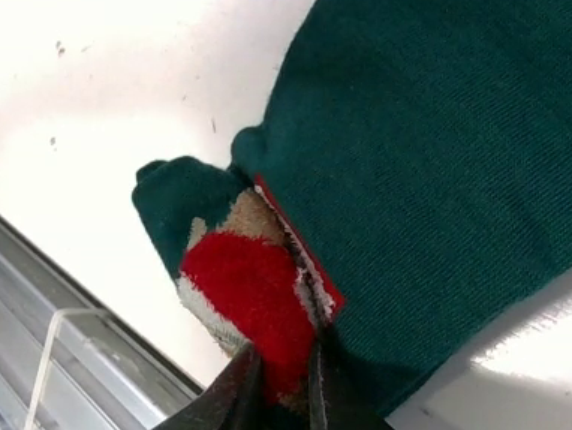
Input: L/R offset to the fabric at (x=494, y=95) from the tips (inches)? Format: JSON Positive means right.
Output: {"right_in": 1.7}
